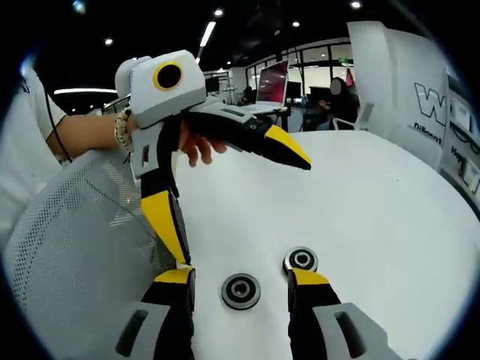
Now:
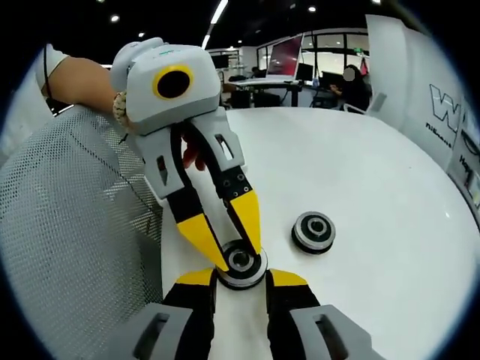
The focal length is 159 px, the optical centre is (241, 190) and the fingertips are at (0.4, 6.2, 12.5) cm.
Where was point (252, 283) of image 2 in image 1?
[250, 305]
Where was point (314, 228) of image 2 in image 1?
[300, 261]
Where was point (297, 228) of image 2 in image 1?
[286, 261]
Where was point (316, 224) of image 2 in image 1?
[302, 257]
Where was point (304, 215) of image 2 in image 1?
[292, 250]
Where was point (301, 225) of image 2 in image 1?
[289, 259]
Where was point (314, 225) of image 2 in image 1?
[300, 258]
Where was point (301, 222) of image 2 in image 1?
[289, 256]
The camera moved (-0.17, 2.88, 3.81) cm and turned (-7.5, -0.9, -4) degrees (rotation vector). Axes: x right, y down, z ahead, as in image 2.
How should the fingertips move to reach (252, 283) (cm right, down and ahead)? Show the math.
Same point in image 1: (250, 305)
Lens distortion: too large to triangulate
Depth by eye ≈ 10.6 cm
Right of the camera ≈ 0.8 cm
Down from the camera ≈ 7.2 cm
From the fingertips = (right, down, depth) - fingertips = (0.8, 7.2, 10.6) - (0.4, 6.2, 12.5) = (0.4, 1.0, -1.9) cm
Between the fingers? yes
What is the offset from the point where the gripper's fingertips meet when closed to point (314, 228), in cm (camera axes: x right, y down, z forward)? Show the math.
Same point in image 1: (300, 261)
Lens distortion: large, but it mostly cancels out here
Corrected for the turn = (300, 261) rotated by (7.5, 0.9, 4) degrees = (296, 241)
Disparity in x = 296 - 314 = -18 px
Pixels from centre = 296 - 241 = 55 px
Depth = (focal length × move right - pixels from centre × move ahead) / disparity = (159 × (-0.17) - 55 × 3.81) / (-18) = (-27.03 - 209.55) / (-18) = -236.58 / (-18) = 13.1 cm
Right of the camera ≈ 6.6 cm
Down from the camera ≈ 3.5 cm
From the fingertips = (right, down, depth) - fingertips = (6.6, 3.5, 13.1) - (0.4, 6.2, 12.5) = (6.2, -2.7, 0.6) cm
Between the fingers? no
